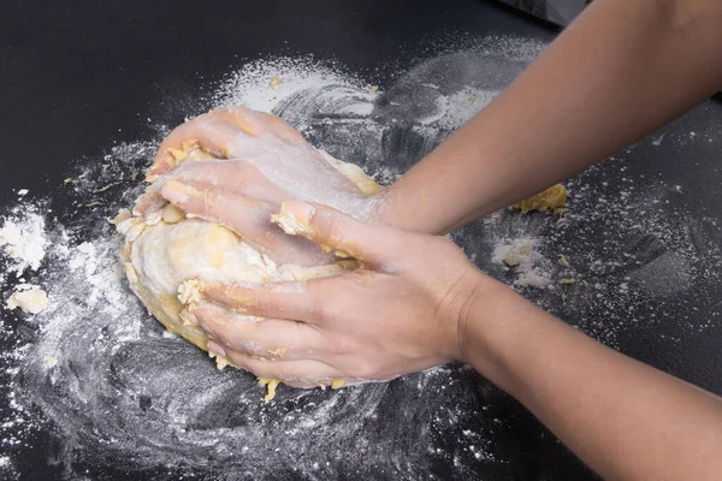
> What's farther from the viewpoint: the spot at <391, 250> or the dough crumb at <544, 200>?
The dough crumb at <544, 200>.
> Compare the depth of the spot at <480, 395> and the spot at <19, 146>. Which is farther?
The spot at <19, 146>.
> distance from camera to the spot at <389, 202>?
Roughly 57.6 centimetres.
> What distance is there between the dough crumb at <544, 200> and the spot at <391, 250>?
Roughly 17.7 centimetres.
